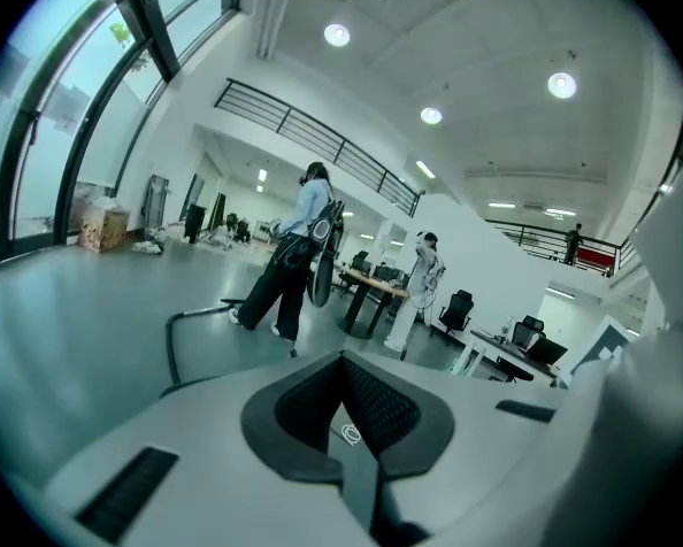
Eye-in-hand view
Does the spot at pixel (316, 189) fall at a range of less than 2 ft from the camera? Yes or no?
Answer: no
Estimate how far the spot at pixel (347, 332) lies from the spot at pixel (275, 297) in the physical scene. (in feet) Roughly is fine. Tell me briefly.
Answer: I get 4 ft.
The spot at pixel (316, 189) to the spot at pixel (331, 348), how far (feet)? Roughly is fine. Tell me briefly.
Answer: Close to 5 ft.
